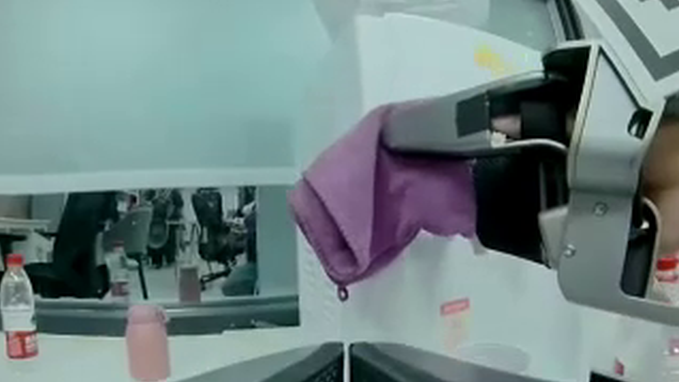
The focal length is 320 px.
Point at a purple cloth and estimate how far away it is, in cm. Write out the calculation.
Pixel: (364, 203)
Edges: (356, 126), (404, 249)
Size in the image = √((404 − 356)² + (249 − 126)²) = 132 px
Physical size ≈ 8.3 cm
Depth = focal length × physical size / size in the image = 320 × 8.3 / 132 = 20.1 cm
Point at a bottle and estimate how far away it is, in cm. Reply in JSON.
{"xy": [146, 336], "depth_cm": 47.8}
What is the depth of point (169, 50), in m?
0.83
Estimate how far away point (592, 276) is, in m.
0.11
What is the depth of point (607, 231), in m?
0.10
